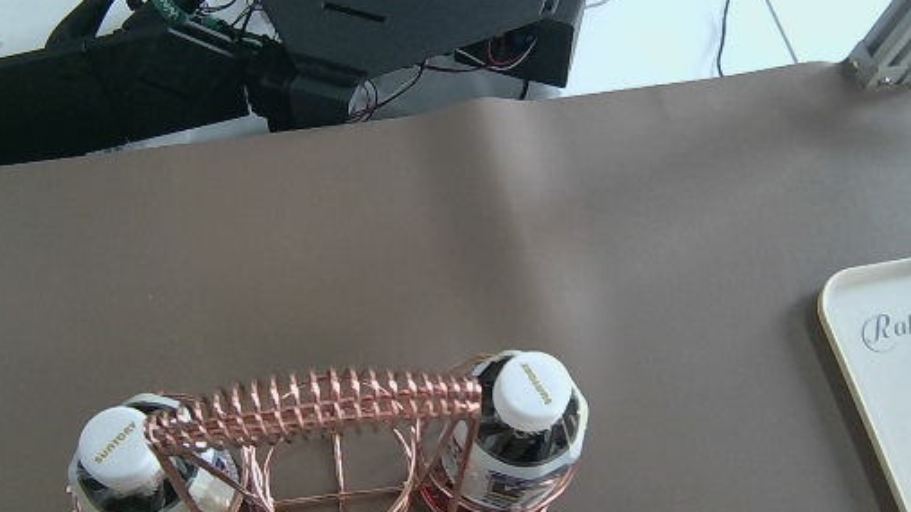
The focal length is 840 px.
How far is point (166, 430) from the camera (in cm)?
22.5
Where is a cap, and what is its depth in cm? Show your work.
Pixel: (534, 387)
Endpoints: (514, 426), (550, 355)
Size in pixels = sqrt((550 - 514)^2 + (426 - 355)^2) = 80 px
Physical size ≈ 3.3 cm
Depth = focal length * physical size / size in pixels = 840 * 3.3 / 80 = 34.6 cm
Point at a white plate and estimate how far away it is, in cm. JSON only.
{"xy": [904, 318], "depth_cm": 59.7}
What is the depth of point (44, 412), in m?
0.55
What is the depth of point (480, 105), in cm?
66.5
